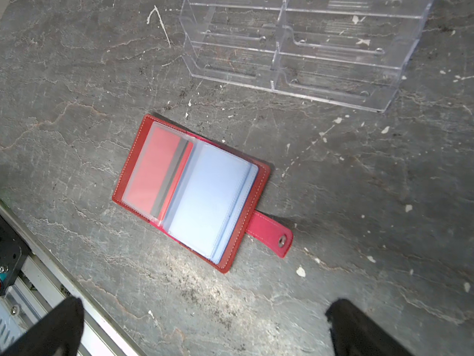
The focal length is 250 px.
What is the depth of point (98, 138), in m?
0.335
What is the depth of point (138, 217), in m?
0.292
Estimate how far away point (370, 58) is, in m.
0.230
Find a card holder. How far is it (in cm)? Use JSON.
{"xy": [191, 185], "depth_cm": 26.4}
